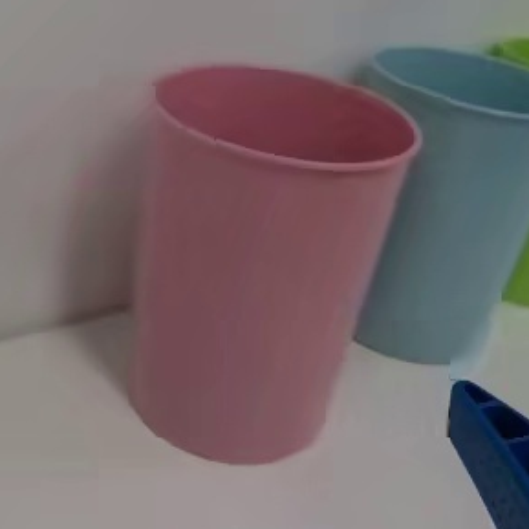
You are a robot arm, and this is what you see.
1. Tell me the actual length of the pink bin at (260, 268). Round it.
27 centimeters.
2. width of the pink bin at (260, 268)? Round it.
15 centimeters.
